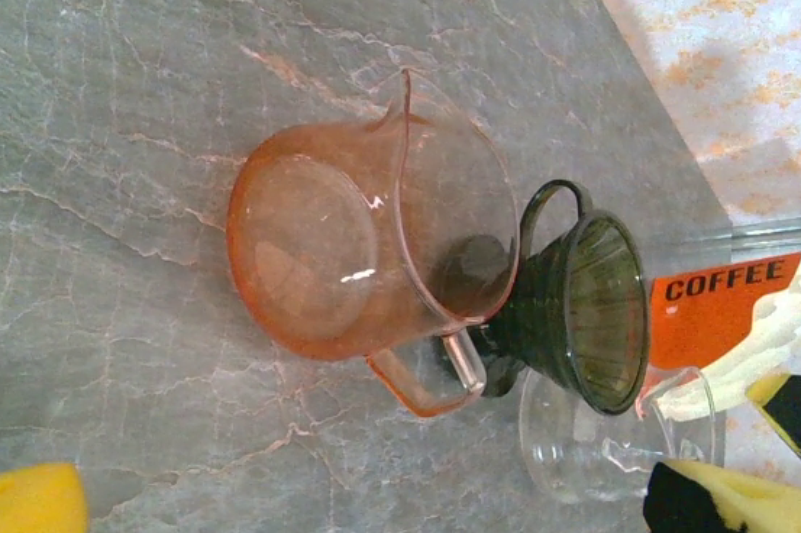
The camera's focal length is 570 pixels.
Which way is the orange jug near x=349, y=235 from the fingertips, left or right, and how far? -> Left: 0.006 meters
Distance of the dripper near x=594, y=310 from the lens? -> About 0.332 meters
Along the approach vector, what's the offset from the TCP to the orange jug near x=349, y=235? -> About 0.152 meters
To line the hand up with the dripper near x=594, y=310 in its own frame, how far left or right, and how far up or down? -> Right: 0.135 meters, down: 0.089 meters
